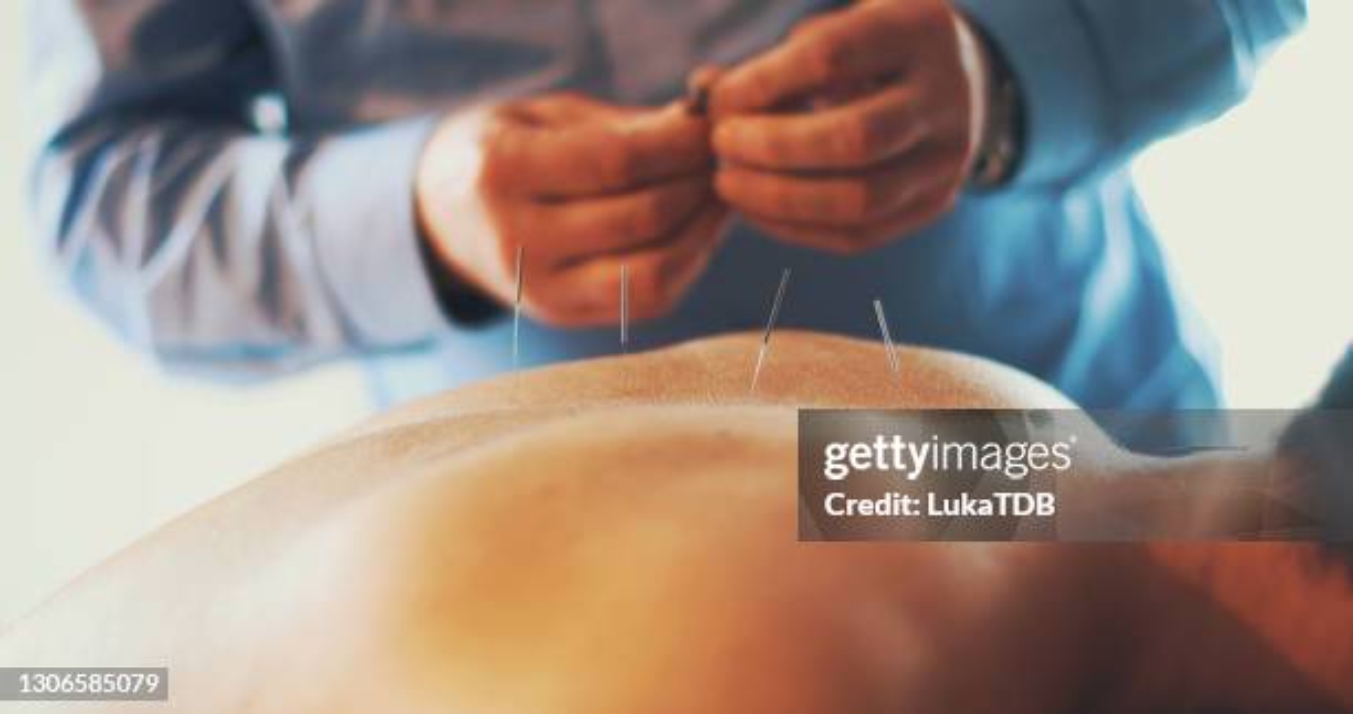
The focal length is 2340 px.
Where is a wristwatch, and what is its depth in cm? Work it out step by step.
Location: (998, 120)
Opposite edges: (984, 32), (995, 186)
Apparent size = √((995 - 984)² + (186 - 32)²) = 154 px
True size ≈ 5.5 cm
Distance from the camera = focal length · true size / apparent size = 2340 · 5.5 / 154 = 83.6 cm
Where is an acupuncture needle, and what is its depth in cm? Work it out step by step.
Location: (770, 328)
Opposite edges: (752, 392), (788, 268)
Apparent size = √((788 - 752)² + (392 - 268)²) = 129 px
True size ≈ 4.6 cm
Distance from the camera = focal length · true size / apparent size = 2340 · 4.6 / 129 = 83.4 cm
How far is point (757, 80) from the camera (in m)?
0.814
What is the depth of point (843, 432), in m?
0.748
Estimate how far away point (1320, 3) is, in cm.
84.1
